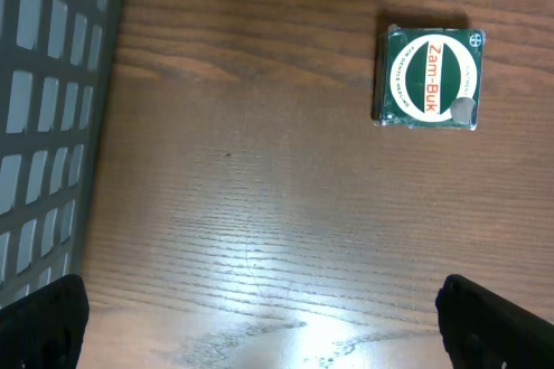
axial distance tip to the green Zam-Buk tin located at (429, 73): 17 cm
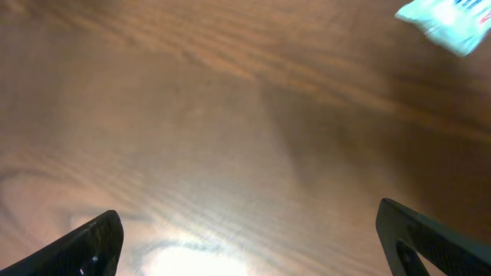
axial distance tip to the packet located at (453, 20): 18 cm
